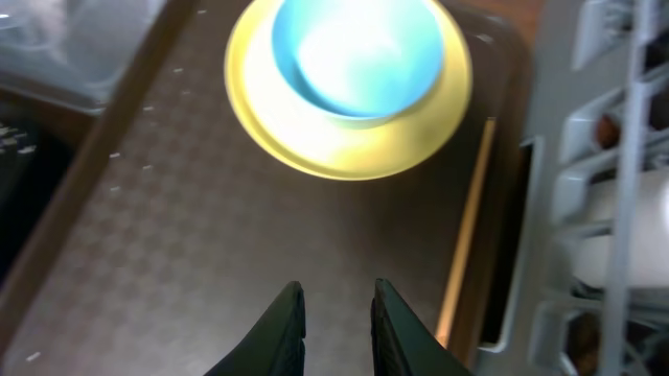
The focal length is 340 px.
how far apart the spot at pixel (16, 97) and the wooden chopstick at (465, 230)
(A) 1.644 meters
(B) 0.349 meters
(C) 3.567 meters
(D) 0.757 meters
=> B
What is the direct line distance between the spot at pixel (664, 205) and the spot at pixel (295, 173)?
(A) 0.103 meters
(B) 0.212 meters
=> B
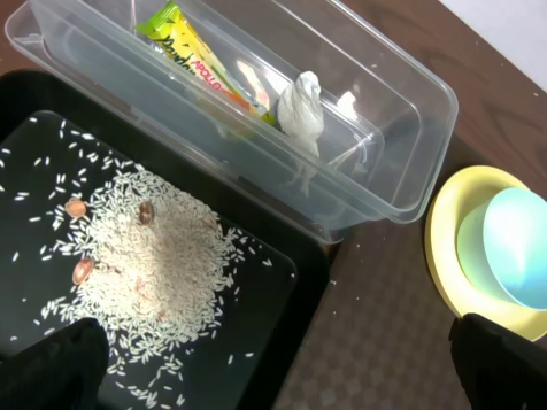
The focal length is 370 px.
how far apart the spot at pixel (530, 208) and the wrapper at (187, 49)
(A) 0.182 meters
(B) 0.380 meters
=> B
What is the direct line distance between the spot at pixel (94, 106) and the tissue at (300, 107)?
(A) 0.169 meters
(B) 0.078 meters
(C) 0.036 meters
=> A
